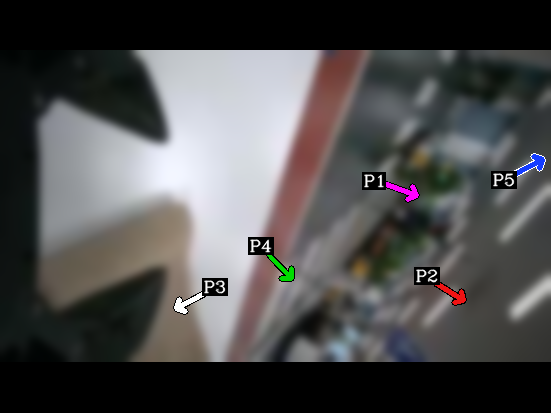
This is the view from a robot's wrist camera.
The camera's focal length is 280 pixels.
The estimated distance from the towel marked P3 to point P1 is 9.18 metres.
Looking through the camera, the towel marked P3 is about 0.48 metres away.
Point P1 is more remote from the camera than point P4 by 3.91 metres.
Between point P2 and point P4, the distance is 3.27 metres.
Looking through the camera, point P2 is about 5.11 metres away.
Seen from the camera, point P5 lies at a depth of 5.84 metres.
